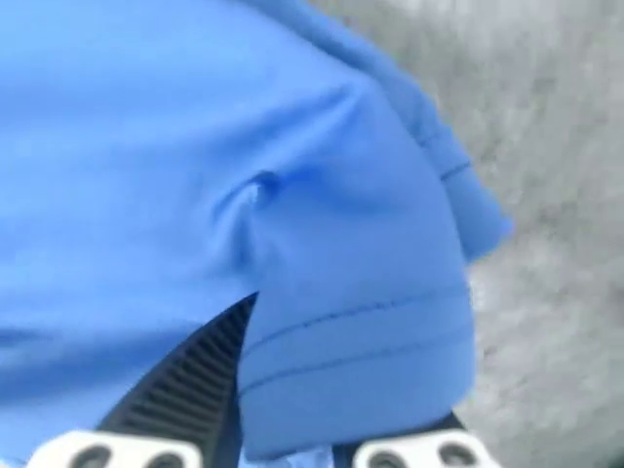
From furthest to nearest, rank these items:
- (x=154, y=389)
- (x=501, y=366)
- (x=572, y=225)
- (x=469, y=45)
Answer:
1. (x=501, y=366)
2. (x=572, y=225)
3. (x=469, y=45)
4. (x=154, y=389)

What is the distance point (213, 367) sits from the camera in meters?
0.100

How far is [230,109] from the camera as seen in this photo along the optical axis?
0.112 metres

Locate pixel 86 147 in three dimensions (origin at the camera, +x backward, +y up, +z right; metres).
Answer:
(-0.118, 0.023, -0.063)

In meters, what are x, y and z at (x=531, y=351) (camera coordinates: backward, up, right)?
(-0.152, -0.040, 0.072)

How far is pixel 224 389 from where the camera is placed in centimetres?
9.5

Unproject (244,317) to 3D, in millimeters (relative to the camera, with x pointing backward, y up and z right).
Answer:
(-119, -22, -21)

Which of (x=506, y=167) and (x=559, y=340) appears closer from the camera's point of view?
(x=506, y=167)

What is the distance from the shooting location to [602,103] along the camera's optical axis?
0.386ft

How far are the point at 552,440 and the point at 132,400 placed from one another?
157 mm

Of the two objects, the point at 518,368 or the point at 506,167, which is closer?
the point at 506,167

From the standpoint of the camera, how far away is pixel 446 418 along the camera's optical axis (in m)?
0.085

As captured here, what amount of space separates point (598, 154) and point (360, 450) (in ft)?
0.340

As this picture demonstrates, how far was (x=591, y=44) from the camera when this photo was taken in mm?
112

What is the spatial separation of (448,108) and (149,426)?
0.102 meters

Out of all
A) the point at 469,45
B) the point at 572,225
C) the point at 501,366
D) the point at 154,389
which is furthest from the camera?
the point at 501,366

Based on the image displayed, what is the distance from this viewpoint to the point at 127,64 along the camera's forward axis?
0.354ft

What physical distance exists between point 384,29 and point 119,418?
10.5 centimetres

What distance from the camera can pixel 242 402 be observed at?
9.9 centimetres

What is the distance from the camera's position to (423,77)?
0.115 metres

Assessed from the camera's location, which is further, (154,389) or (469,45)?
(469,45)

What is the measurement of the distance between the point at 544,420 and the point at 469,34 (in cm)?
13.9
